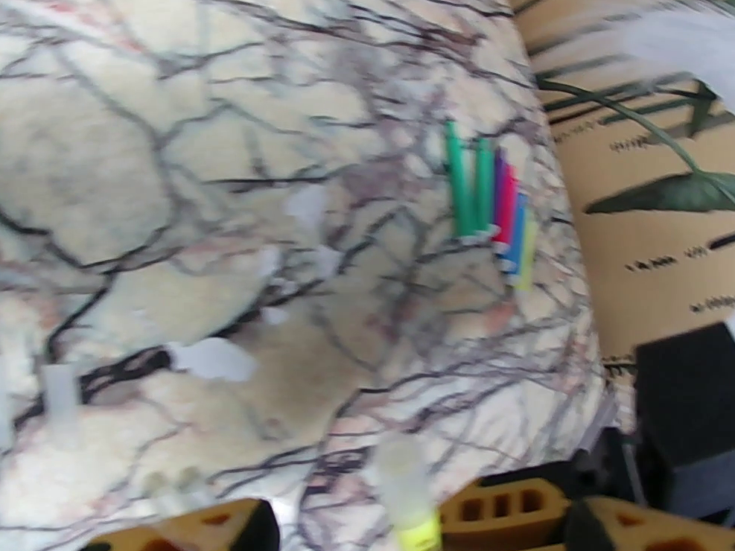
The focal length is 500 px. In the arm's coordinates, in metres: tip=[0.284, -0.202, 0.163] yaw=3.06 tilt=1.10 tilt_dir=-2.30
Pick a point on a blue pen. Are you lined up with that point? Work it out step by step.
Blue pen: pixel (513, 258)
Going straight down, the gripper lands at: (131, 452)
Error right in the picture: about 0.350 m
Error up in the picture: about 0.188 m
Picture right, in the arm's axes = (cos(yaw), sin(yaw)) = (cos(3.06), sin(3.06)) = (-0.997, 0.082)
Picture up, in the arm's axes = (-sin(yaw), cos(yaw)) = (-0.082, -0.997)
Move = error right * picture right + error up * picture up = 0.350 * (-0.997, 0.082) + 0.188 * (-0.082, -0.997) = (-0.364, -0.159) m
Target = tip + move = (0.284, -0.202) + (-0.364, -0.159) = (-0.080, -0.361) m
Length of the move = sqrt((-0.364)^2 + (-0.159)^2) = 0.397 m
Lined up (within 0.02 m)? 0.397 >= 0.02, so no
